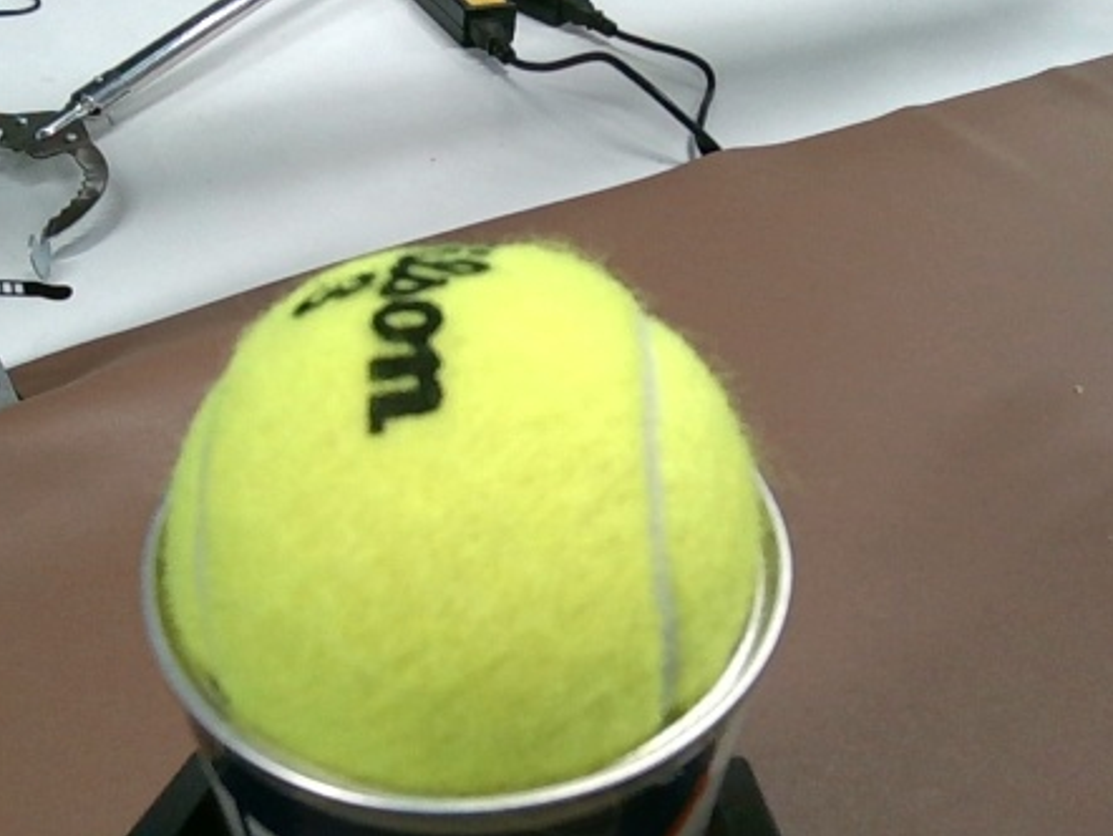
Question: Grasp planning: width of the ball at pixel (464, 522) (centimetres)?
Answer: My estimate is 6.1 cm.

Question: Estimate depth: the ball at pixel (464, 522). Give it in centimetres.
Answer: I'd say 8.7 cm.

